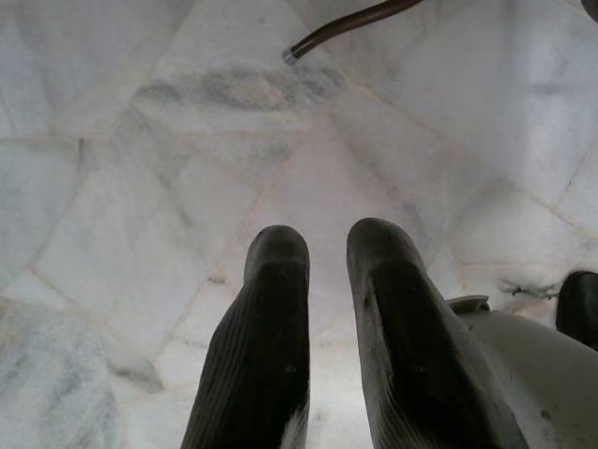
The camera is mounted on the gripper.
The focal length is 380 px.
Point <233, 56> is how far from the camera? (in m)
About 0.722 m.
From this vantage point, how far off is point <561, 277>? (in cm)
Roughly 61.8 cm.
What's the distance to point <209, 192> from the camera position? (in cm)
Looks like 71.5 cm.
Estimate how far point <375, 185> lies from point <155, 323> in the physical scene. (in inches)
About 18.8 in apart.
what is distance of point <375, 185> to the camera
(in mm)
Roughly 666 mm from the viewpoint.
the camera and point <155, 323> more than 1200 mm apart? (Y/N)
N
